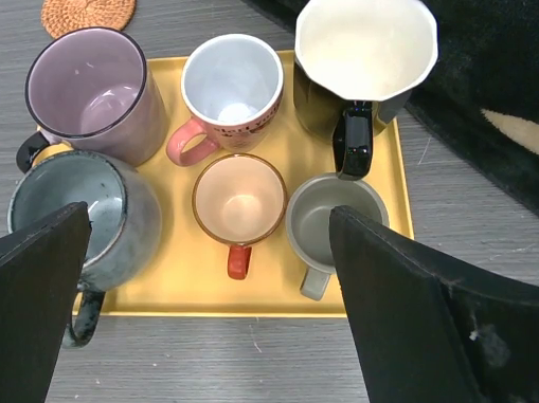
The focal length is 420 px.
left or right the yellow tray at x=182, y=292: Left.
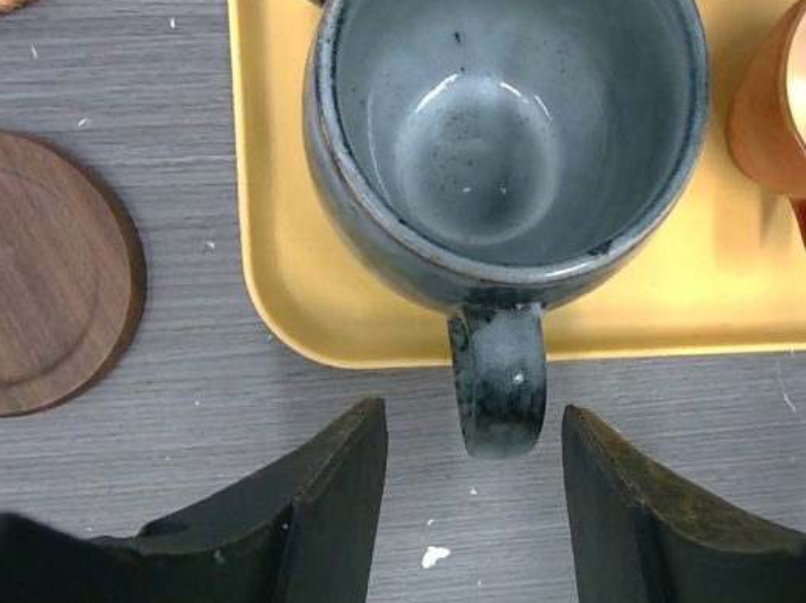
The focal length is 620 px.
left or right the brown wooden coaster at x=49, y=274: Left.
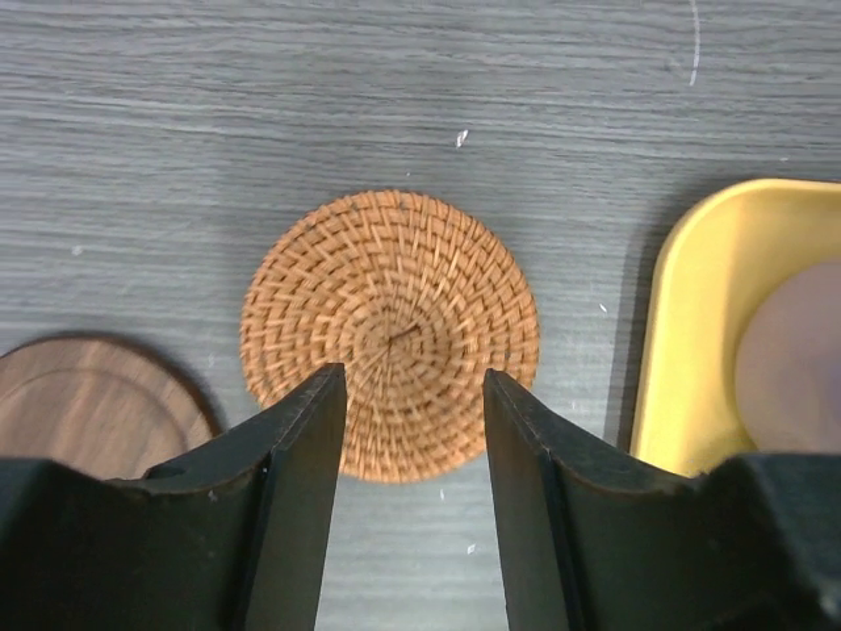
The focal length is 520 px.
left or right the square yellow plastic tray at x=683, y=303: Right.
